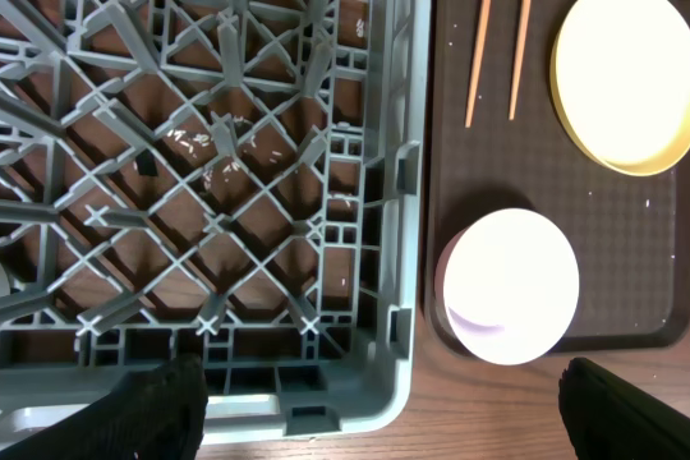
Input: To keep clear of the thin wooden chopstick at pixel [523, 40], should the operator jog the gripper to the left or right, as seen in the camera image?
Output: Left
Input: Turning the photo upside down by spinning it 180 degrees, on which side would the yellow plate at pixel [628, 77] appear, right or left?
Output: Left
Input: Suppose the picture were reflected as in a mirror. Where would the gripper sit relative to the thin wooden chopstick at pixel [523, 40], right or left?
Output: Right
